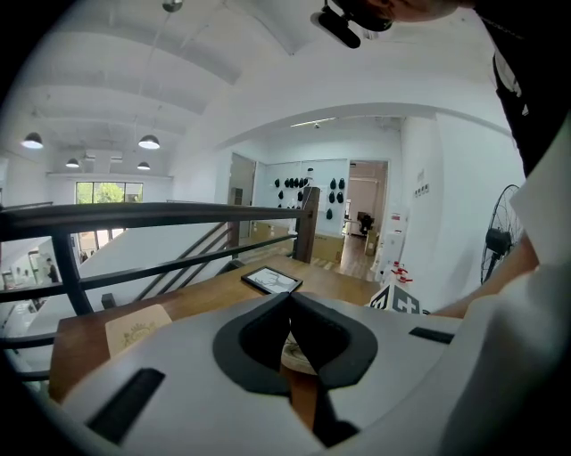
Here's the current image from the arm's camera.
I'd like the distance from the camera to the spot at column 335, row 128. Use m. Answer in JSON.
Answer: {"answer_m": 2.74}
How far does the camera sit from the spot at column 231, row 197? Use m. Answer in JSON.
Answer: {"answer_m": 2.12}
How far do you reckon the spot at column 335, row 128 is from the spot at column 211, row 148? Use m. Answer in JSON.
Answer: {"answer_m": 2.84}
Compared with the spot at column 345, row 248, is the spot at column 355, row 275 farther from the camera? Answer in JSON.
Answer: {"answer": false}
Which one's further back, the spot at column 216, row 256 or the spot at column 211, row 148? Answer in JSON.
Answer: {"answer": "spot at column 211, row 148"}
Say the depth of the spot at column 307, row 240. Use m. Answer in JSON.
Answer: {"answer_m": 1.43}
